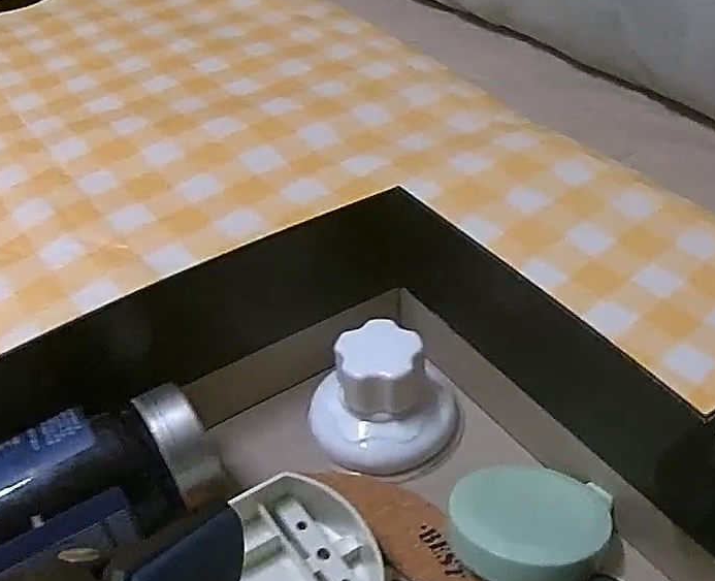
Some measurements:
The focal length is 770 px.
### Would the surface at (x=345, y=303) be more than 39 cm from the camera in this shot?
No

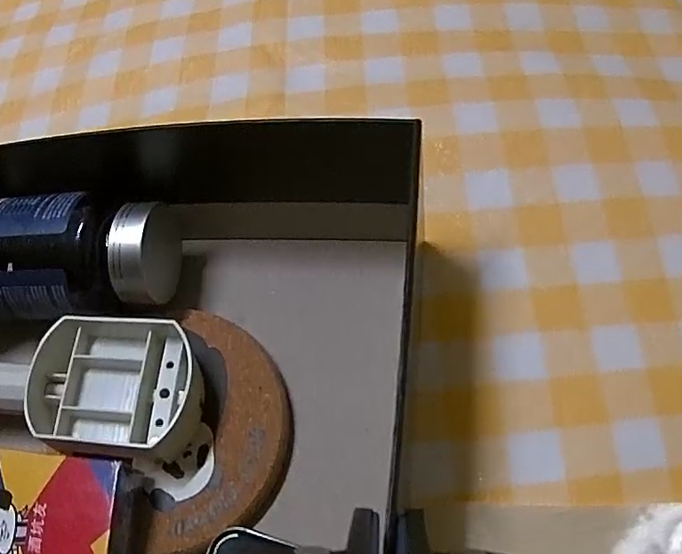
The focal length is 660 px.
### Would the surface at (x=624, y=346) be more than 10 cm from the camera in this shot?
Yes

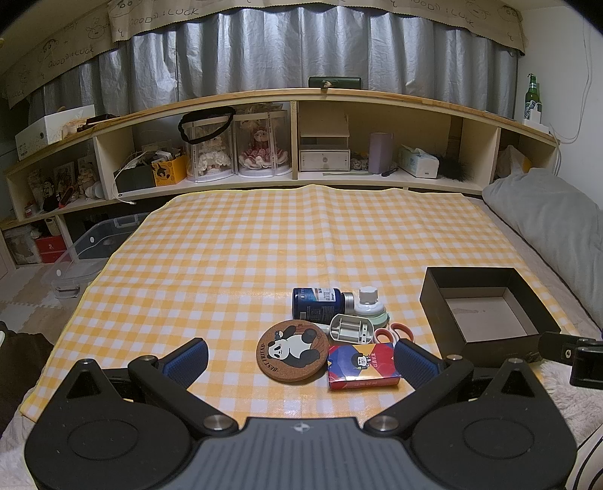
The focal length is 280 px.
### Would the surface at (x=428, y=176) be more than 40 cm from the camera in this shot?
Yes

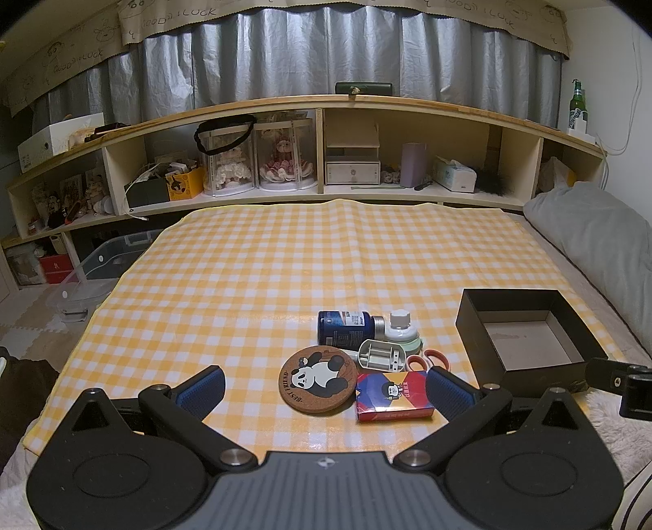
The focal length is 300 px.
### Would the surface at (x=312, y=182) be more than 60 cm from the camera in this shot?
Yes

